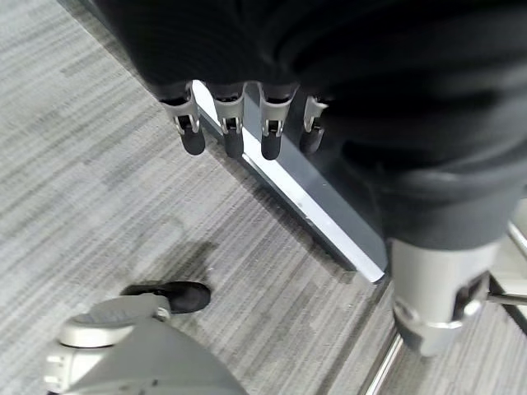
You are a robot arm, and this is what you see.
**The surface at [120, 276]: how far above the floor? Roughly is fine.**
It's 0.00 metres up.

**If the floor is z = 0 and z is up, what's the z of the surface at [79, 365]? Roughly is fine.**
Its height is 0.33 metres.

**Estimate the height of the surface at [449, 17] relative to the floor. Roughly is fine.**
Its height is 0.61 metres.

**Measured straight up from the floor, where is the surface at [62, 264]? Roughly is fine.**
Its height is 0.00 metres.

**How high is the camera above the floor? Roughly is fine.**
It's 0.63 metres up.

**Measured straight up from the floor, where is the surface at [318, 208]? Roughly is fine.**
It's 0.16 metres up.

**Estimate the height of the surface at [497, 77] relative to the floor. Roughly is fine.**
It's 0.61 metres up.

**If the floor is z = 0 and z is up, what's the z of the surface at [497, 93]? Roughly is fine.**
It's 0.61 metres up.

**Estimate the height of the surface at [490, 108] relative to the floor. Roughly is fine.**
It's 0.61 metres up.

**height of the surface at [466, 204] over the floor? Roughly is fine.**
It's 0.60 metres up.

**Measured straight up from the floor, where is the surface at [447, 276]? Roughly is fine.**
It's 0.59 metres up.

